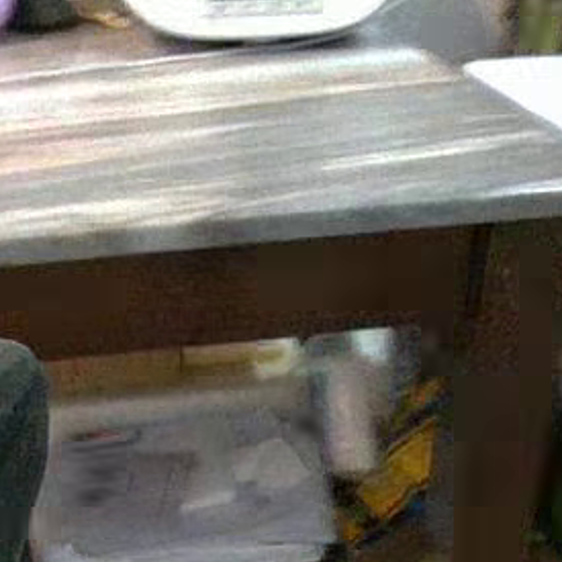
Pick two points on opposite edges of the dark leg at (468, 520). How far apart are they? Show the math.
True span ≈ 6.9 cm
Edge pixels: (432, 514), (526, 531)
Span in pixels = √((526 - 432)² + (531 - 514)²) = 96 px
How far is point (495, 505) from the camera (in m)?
0.591
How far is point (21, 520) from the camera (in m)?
0.092
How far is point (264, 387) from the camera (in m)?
1.047
